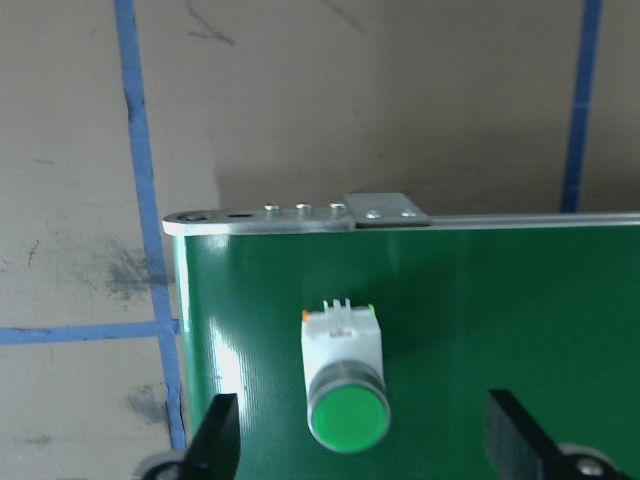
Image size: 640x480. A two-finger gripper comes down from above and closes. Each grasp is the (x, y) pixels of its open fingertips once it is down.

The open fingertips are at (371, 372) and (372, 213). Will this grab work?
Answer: No

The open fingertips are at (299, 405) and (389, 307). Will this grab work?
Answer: Yes

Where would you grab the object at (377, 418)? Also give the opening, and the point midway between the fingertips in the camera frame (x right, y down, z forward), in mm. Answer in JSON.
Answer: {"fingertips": [[278, 366], [402, 358]], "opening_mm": 55, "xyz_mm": [7, 55, 204]}

